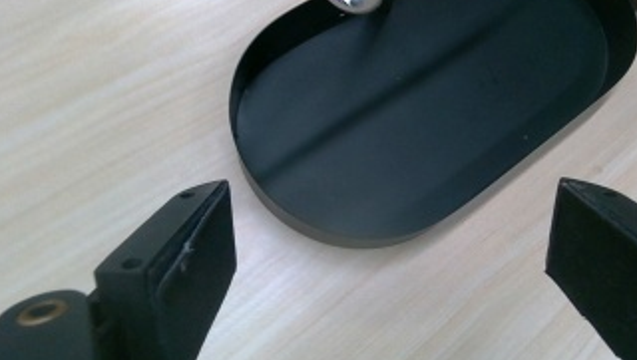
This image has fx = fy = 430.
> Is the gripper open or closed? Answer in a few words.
It is open.
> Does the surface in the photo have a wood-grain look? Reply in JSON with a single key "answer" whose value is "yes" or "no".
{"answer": "yes"}
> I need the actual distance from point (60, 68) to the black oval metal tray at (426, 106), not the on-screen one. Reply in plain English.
Measured point to point, point (60, 68) and the black oval metal tray at (426, 106) are 0.227 meters apart.
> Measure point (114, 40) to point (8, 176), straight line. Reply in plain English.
Straight-line distance, point (114, 40) to point (8, 176): 0.100 meters.
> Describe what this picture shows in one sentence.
A dark, shallow tray with rounded ends sits on a light wood-grain surface, with a shiny silver object partly visible at the top edge and the black fingers of a gripper on either side below.
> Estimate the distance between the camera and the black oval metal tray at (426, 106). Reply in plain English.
The depth of the black oval metal tray at (426, 106) is 0.277 meters.
